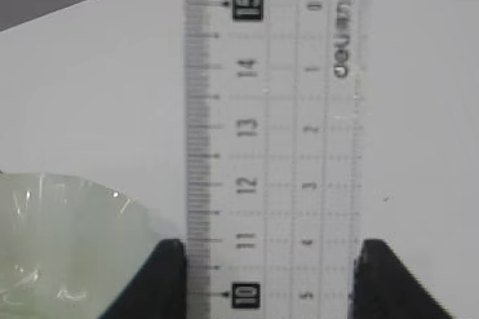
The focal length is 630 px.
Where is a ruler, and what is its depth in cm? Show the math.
Location: (275, 40)
Edges: (187, 215), (358, 215)
Apparent size = 358 - 187 = 171 px
True size ~ 3.1 cm
Depth = focal length * true size / apparent size = 630 * 3.1 / 171 = 11.4 cm
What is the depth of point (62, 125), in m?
0.545
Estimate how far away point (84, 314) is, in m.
0.363
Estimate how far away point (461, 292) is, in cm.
36.2
